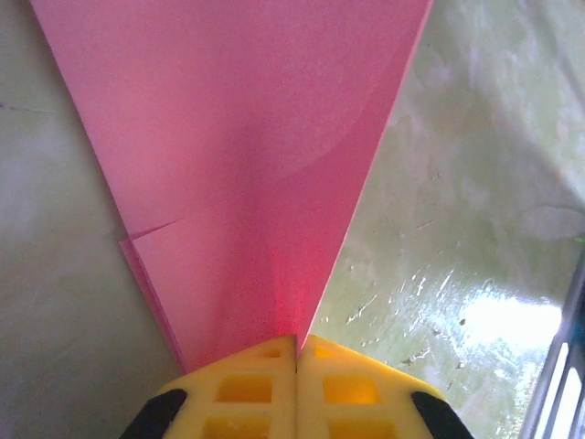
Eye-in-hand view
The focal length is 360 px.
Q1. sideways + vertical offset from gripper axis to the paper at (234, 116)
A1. 1.7 cm left; 5.0 cm up

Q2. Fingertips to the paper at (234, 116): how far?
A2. 5.9 cm

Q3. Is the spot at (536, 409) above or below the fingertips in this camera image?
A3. below

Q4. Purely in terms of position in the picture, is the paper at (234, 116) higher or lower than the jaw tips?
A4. higher

